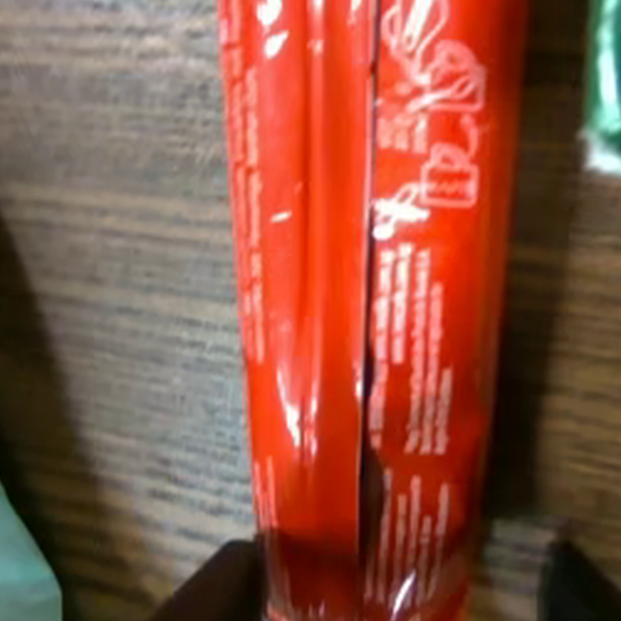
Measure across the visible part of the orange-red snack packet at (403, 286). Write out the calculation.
Physical span ≈ 2.6 cm
Edge pixels: (238, 286), (501, 286)
Span in the image = 501 − 238 = 263 px
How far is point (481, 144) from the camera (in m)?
0.07
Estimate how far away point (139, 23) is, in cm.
8.5
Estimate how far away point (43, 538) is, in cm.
12.7
